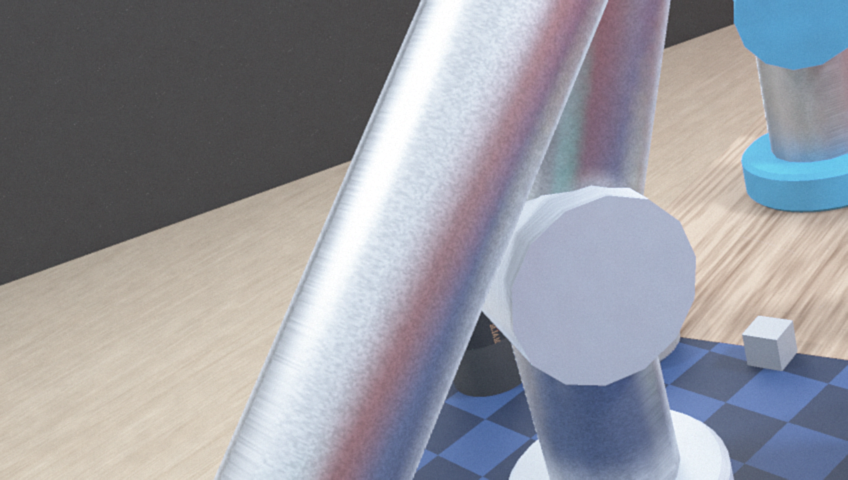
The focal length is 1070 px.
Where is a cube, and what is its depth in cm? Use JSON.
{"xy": [770, 343], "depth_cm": 69.0}
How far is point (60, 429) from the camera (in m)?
2.981
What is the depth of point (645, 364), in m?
0.518
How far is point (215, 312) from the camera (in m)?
3.407
